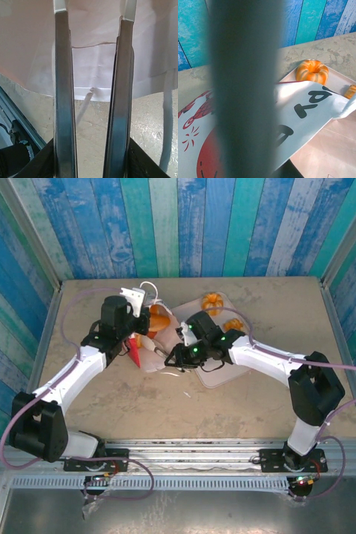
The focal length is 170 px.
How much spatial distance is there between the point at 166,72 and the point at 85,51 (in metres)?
0.102

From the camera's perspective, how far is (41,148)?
38.8 cm

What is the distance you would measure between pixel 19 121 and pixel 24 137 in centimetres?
5.3

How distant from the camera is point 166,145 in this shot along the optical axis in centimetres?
19.1

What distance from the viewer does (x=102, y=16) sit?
20.7 cm

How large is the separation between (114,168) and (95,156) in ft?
0.680

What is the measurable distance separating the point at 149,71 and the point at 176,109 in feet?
0.159

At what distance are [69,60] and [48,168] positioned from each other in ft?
0.157

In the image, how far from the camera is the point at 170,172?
7.48 inches

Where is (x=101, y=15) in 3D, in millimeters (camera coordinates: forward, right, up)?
(207, 15, 89)

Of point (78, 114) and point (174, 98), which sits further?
point (78, 114)

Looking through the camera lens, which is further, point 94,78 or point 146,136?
point 94,78

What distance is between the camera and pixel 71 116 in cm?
7.7

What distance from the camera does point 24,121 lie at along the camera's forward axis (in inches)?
17.49

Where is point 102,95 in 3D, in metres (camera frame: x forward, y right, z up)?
(0.239, 0.019, -0.009)

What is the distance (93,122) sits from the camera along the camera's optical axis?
0.872ft

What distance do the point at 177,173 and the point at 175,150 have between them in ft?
0.079

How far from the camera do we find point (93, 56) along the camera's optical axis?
0.726 feet

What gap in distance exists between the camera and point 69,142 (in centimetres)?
7.6

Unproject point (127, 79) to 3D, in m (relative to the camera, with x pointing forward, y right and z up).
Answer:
(0.081, 0.018, 0.004)

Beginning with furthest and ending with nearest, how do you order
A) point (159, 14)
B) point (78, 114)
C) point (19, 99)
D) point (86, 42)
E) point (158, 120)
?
point (19, 99) > point (78, 114) > point (86, 42) > point (158, 120) > point (159, 14)

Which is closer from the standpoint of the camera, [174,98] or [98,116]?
[174,98]

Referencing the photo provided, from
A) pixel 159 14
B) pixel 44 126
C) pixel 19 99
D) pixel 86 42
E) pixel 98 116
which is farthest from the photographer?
pixel 19 99
